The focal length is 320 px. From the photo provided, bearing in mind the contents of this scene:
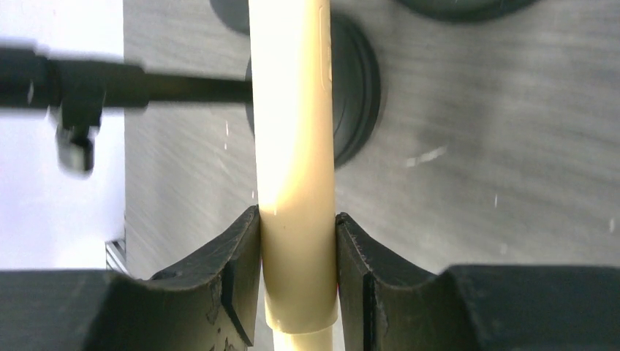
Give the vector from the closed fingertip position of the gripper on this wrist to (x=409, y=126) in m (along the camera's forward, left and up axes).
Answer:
(0.032, -0.063, 0.048)

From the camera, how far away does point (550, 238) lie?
14.5cm

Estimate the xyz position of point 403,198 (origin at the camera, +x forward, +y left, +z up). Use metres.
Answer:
(0.190, -0.059, -0.012)

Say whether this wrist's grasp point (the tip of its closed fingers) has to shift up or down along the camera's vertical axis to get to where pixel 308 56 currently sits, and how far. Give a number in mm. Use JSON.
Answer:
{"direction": "up", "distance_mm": 61}

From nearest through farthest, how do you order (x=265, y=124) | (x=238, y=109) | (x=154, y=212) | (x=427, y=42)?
(x=265, y=124) → (x=427, y=42) → (x=238, y=109) → (x=154, y=212)

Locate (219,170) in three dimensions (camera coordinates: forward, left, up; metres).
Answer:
(0.314, 0.086, 0.009)

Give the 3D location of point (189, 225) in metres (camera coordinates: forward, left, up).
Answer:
(0.373, 0.137, -0.055)

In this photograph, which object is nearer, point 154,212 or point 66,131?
point 66,131

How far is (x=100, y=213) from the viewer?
56.8cm

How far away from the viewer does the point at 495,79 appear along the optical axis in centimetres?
15.0

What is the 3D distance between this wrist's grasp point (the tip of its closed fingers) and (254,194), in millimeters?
141

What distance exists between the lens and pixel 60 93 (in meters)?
0.112

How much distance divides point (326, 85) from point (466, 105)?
87 mm

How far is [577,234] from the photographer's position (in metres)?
0.139

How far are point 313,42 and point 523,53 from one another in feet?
0.330

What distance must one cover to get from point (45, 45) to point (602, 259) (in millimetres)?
593

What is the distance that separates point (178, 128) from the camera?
353 mm

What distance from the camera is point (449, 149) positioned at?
169 mm

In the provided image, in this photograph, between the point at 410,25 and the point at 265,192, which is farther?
the point at 410,25

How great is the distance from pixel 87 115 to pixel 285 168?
0.080m

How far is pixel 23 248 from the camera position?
1.641 feet

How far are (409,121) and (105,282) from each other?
0.571ft

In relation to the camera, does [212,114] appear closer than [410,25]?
No

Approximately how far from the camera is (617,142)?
12.6cm

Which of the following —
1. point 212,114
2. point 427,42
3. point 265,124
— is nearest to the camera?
point 265,124

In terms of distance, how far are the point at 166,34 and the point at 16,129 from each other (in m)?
0.279

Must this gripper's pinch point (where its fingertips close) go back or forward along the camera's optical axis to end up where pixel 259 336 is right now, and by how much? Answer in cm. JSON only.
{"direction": "back", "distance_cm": 6.3}
